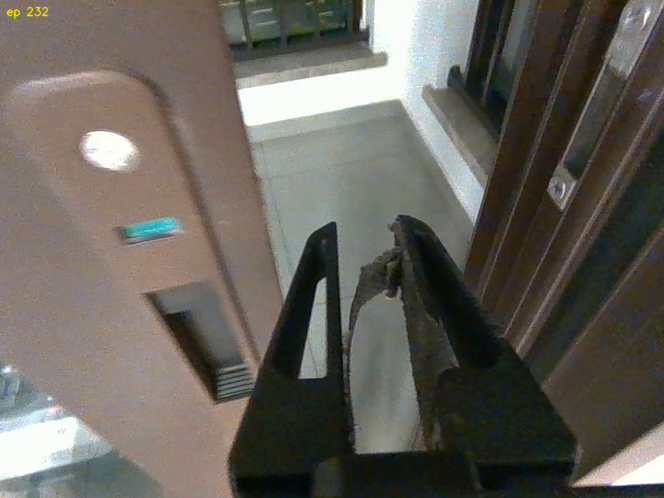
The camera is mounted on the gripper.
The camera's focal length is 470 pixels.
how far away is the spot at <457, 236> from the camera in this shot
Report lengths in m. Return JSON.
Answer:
{"value_m": 1.45}
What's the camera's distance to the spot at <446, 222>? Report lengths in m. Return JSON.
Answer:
{"value_m": 1.48}
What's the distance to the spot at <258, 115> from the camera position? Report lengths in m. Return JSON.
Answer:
{"value_m": 1.77}
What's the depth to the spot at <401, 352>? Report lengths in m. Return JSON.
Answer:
{"value_m": 1.23}
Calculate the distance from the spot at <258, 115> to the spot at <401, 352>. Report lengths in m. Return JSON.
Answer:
{"value_m": 1.06}
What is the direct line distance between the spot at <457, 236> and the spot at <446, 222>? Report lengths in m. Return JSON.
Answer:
{"value_m": 0.06}
